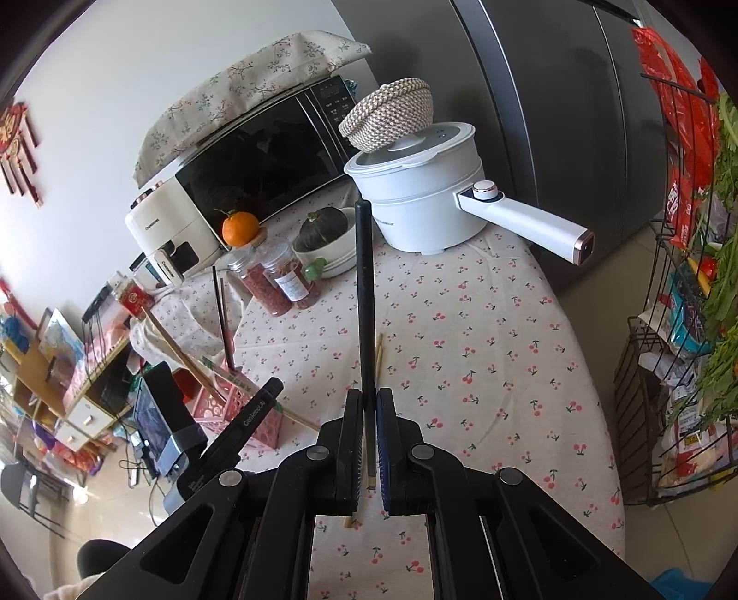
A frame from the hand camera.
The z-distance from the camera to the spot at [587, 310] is 57.2 centimeters.
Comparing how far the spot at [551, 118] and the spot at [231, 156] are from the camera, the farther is the spot at [231, 156].
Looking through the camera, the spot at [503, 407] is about 26.2 centimeters away.
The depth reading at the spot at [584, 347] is 52.6 centimeters.
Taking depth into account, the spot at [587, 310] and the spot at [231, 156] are 93.5 centimeters apart.
